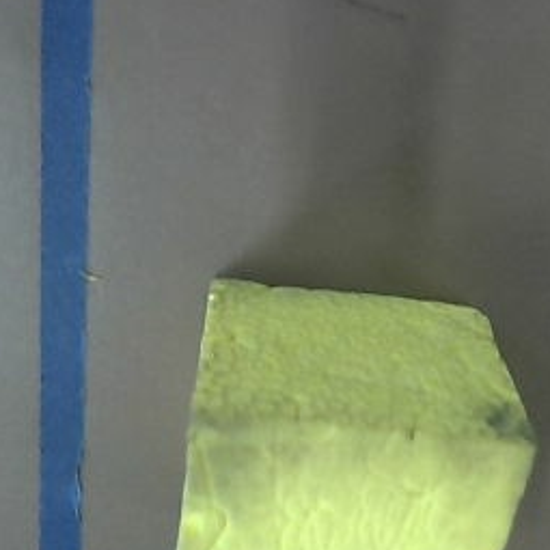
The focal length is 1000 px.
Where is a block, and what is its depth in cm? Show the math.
Position in the image: (359, 458)
Edge pixels: (187, 489), (507, 533)
Span in pixels = sqrt((507 - 187)**2 + (533 - 489)**2) = 323 px
True span ~ 5.4 cm
Distance from the camera = focal length * true span / span in pixels = 1000 * 5.4 / 323 = 16.7 cm
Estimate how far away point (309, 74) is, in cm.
20.1
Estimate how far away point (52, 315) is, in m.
0.218
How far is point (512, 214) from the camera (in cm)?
21.2
